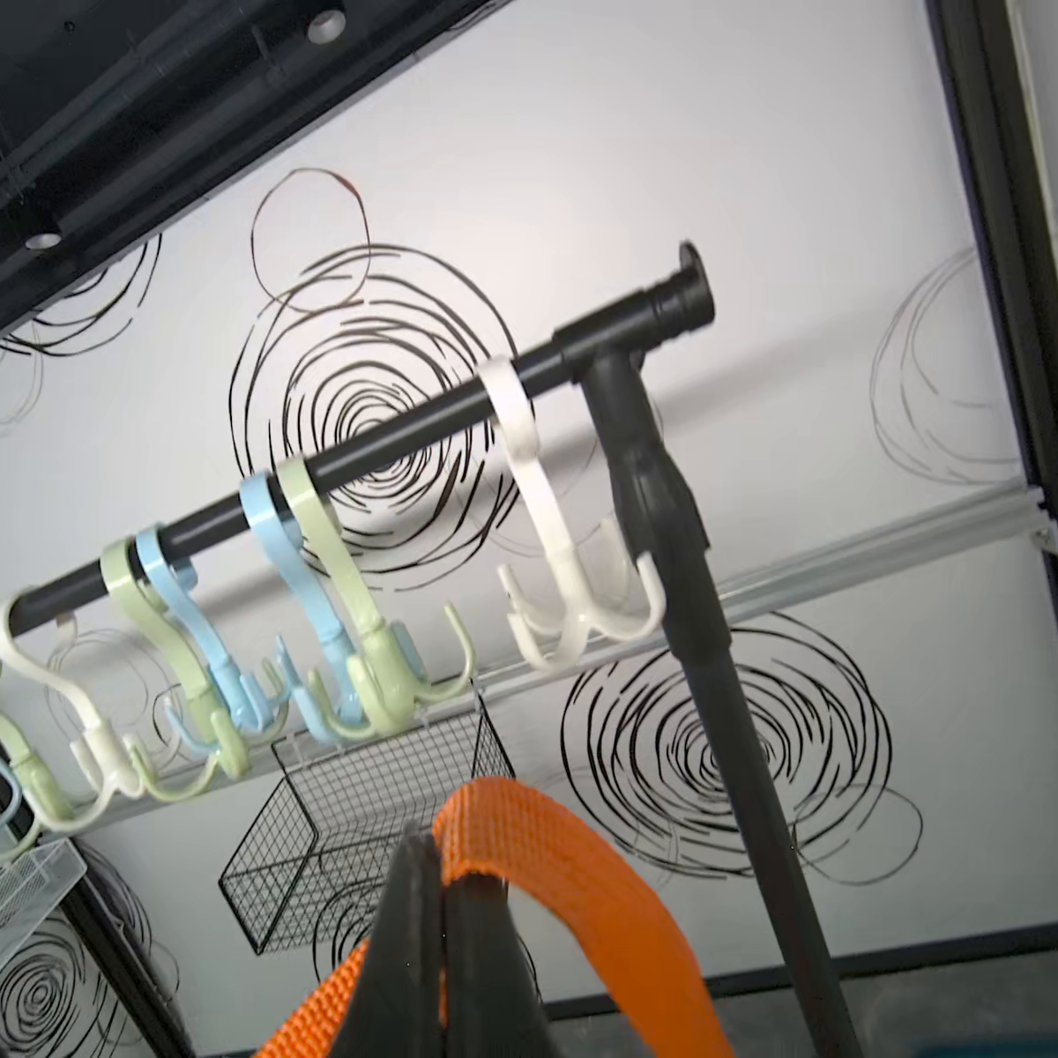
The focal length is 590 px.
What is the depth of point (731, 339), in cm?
51.9
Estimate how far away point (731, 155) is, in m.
0.483
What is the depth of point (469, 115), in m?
0.504
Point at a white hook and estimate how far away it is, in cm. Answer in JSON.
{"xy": [585, 614], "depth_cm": 26.5}
